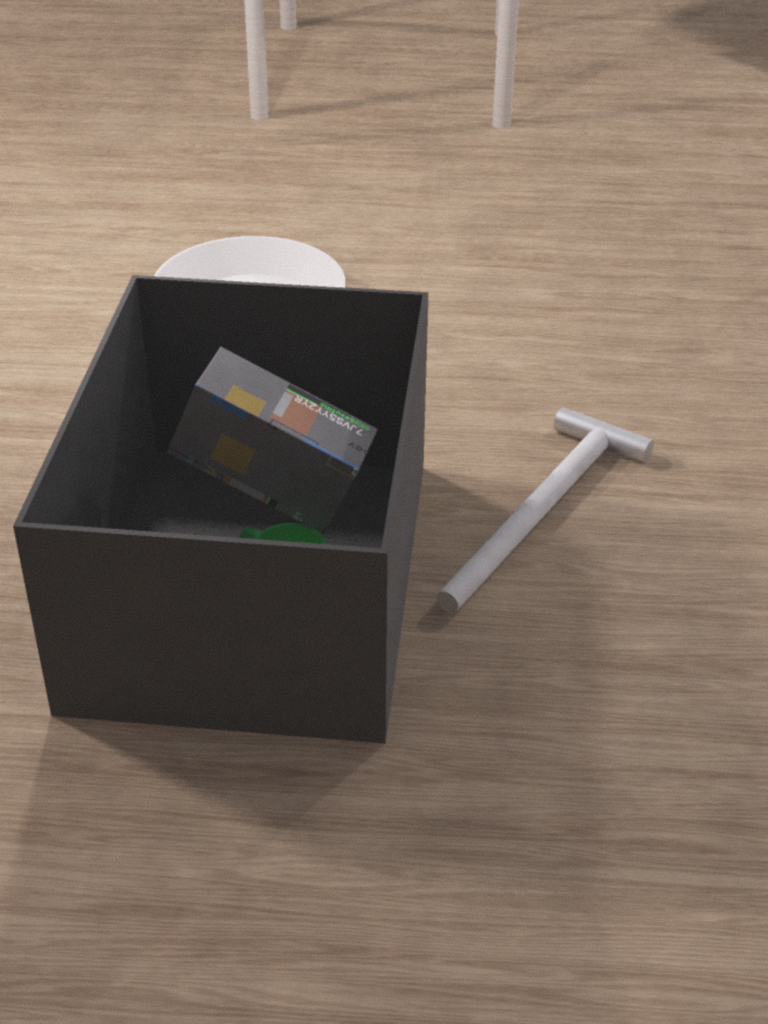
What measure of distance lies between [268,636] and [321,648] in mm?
45

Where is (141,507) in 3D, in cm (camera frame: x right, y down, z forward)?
(-25.4, -0.5, 152.2)

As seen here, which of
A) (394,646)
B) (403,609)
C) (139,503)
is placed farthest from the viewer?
(139,503)

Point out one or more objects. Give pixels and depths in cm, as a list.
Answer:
- box (271, 440): 131.7 cm

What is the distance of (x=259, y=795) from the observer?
48.34 inches

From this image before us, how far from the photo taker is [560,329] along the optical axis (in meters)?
1.805

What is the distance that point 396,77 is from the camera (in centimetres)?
241.2

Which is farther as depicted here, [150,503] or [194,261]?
[194,261]

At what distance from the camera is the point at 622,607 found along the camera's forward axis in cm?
141.2

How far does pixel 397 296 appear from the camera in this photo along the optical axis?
4.738ft

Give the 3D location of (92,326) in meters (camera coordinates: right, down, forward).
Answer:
(-0.362, -0.230, 1.804)

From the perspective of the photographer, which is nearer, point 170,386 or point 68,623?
point 68,623

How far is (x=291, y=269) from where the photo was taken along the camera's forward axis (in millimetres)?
1886

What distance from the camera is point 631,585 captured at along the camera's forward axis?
4.713ft

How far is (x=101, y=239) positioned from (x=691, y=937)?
1.267 meters

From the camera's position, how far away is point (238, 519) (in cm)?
150.8

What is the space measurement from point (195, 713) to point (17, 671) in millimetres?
187

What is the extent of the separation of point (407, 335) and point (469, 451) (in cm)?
18.9
